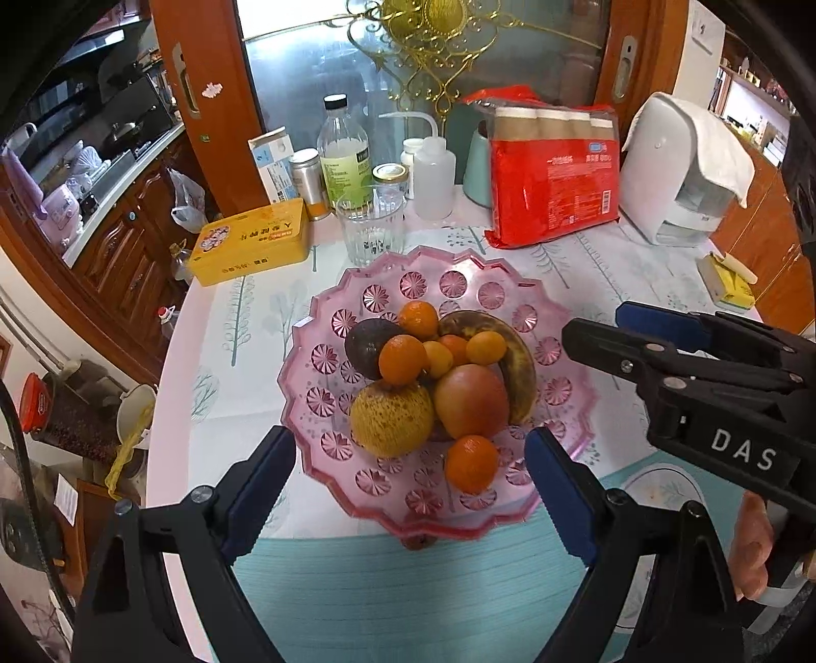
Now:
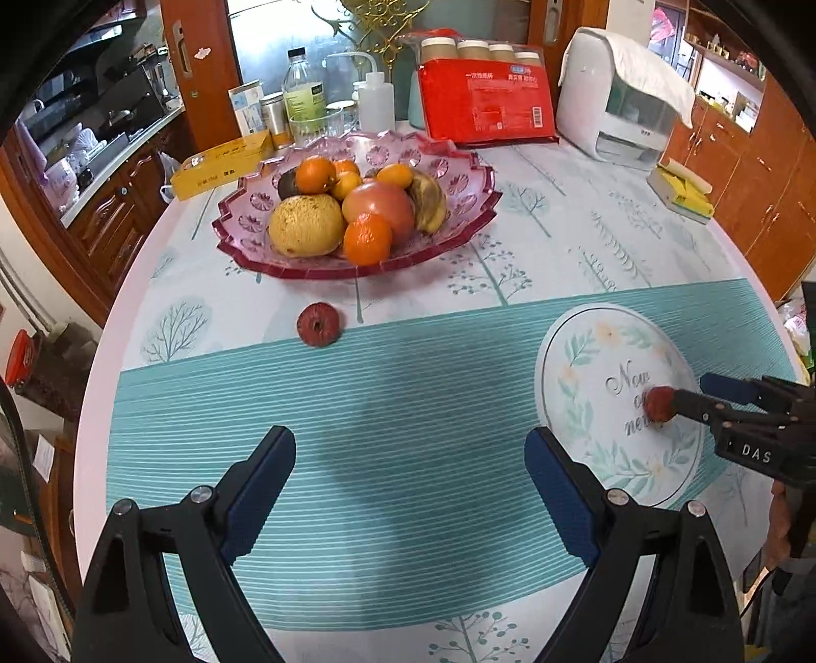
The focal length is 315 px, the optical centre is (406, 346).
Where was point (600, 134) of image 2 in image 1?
[663, 222]
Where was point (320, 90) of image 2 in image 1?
[366, 155]
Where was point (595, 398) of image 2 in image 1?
hidden
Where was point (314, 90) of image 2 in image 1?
[360, 156]
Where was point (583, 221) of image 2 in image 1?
hidden
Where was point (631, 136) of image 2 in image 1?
[692, 223]
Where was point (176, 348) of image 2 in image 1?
hidden
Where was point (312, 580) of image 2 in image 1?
out of view
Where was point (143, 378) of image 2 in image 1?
hidden
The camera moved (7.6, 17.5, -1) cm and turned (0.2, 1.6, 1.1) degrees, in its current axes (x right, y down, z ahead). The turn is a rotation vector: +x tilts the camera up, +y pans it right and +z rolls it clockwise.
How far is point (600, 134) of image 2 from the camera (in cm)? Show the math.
Same point in image 1: (663, 222)
Lens distortion: too large to triangulate
Depth by eye ≈ 41.1 cm
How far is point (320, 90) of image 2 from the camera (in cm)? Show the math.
Same point in image 1: (366, 155)
Lens distortion: too large to triangulate
Depth by eye ≈ 39.5 cm
